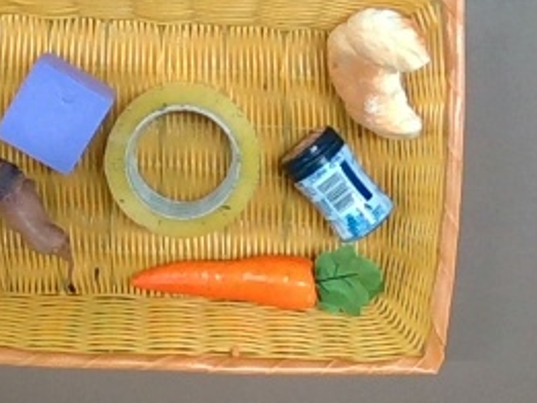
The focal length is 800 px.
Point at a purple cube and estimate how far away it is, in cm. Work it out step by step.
Location: (52, 118)
Opposite edges: (32, 155), (80, 71)
Size in pixels = √((80 - 32)² + (155 - 71)²) = 97 px
Real size ≈ 6.7 cm
Distance from the camera = focal length × real size / size in pixels = 800 × 6.7 / 97 = 55.3 cm
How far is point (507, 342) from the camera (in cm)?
64.5
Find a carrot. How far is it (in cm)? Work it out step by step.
Location: (272, 280)
Opposite edges: (132, 282), (315, 282)
Size in pixels = 315 - 132 = 183 px
Real size ≈ 14.2 cm
Distance from the camera = focal length × real size / size in pixels = 800 × 14.2 / 183 = 62.1 cm
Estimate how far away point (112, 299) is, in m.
0.634
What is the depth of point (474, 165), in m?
0.615
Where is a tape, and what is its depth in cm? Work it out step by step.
Location: (175, 218)
Opposite edges: (128, 106), (238, 216)
Size in pixels = √((238 - 128)² + (216 - 106)²) = 156 px
Real size ≈ 12.0 cm
Distance from the camera = focal length × real size / size in pixels = 800 × 12.0 / 156 = 61.5 cm
